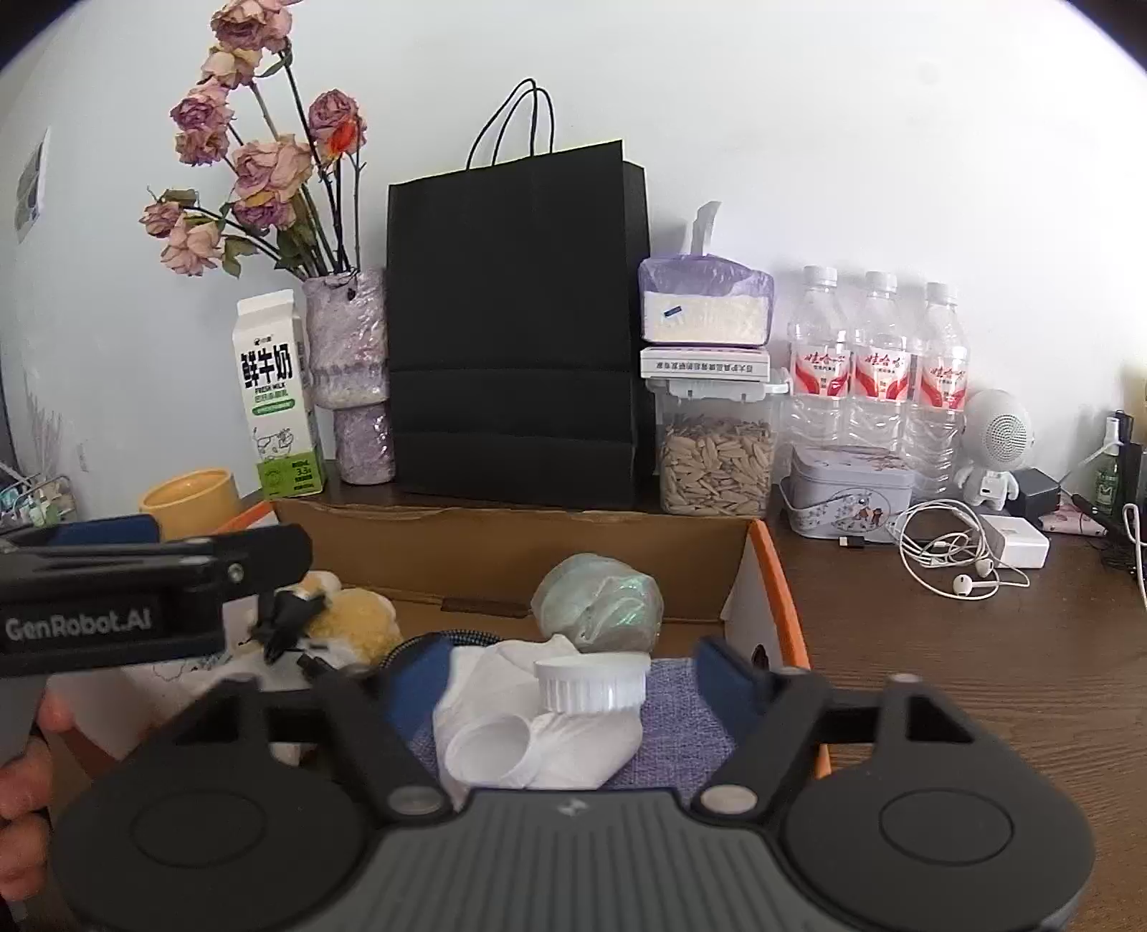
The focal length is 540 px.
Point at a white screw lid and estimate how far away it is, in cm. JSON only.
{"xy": [583, 684], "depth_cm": 17.2}
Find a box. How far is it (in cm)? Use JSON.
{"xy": [269, 331], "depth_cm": 47.6}
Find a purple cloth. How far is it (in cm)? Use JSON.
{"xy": [687, 742], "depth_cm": 17.7}
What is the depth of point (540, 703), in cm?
17.7
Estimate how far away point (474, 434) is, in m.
0.501
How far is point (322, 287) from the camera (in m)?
0.472
